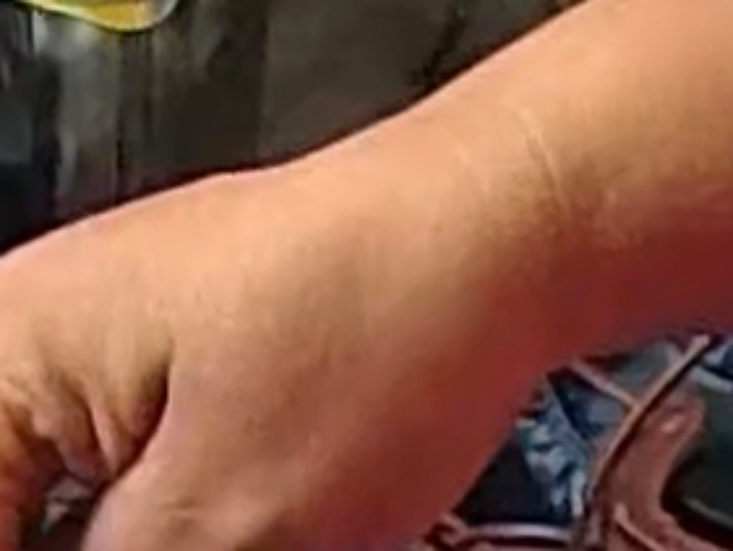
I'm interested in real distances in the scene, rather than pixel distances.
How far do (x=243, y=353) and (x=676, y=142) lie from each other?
68 mm

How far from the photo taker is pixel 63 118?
3.143 ft

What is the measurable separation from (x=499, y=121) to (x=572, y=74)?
14 millimetres

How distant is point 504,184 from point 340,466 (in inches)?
1.77

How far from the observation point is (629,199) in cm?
28.3

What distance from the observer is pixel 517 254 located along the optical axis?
0.915 feet

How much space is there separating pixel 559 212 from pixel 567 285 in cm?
1.2

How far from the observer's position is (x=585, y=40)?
300 mm

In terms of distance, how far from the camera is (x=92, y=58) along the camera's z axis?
36.93 inches

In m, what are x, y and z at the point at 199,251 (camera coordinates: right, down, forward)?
(-0.023, -0.003, 0.280)

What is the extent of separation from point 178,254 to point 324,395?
0.029m

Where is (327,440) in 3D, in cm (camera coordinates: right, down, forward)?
(-0.5, 2.2, 27.3)

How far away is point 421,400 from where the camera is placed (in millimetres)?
278

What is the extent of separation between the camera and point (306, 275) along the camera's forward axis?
10.76 inches

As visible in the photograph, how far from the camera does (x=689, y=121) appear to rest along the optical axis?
11.26 inches

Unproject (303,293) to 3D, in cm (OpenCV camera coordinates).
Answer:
(-0.8, 0.2, 27.2)

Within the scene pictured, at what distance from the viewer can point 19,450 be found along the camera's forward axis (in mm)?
274
